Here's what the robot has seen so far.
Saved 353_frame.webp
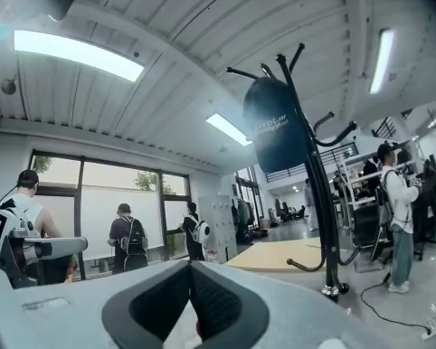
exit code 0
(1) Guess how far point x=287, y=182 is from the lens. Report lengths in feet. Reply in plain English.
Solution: Approximately 16.5 feet.
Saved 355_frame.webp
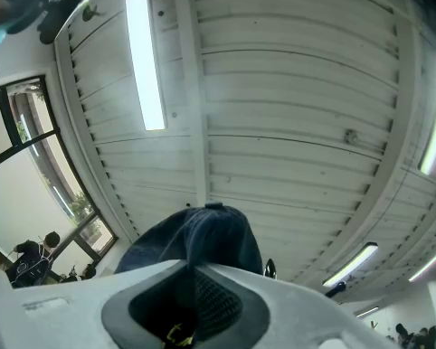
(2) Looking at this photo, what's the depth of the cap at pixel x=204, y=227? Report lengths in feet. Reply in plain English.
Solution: Maybe 0.3 feet.
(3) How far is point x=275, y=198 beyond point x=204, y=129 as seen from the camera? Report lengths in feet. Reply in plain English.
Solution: Depth difference is 1.0 feet.
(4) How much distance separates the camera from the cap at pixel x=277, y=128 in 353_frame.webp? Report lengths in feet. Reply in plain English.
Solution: The camera is 1.0 feet from the cap at pixel x=277, y=128 in 353_frame.webp.
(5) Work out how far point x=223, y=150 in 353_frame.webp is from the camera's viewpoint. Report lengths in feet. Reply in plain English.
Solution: About 8.9 feet.
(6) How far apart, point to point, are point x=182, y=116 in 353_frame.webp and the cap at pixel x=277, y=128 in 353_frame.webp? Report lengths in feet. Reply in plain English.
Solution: ~7.0 feet
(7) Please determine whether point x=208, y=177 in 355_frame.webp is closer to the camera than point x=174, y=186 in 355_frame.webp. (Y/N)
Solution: Y
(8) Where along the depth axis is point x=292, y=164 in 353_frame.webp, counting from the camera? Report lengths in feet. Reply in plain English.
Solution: It's about 1.0 feet away.
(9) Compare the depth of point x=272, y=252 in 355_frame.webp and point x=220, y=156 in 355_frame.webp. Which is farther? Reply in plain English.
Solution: Point x=272, y=252 in 355_frame.webp is more distant.
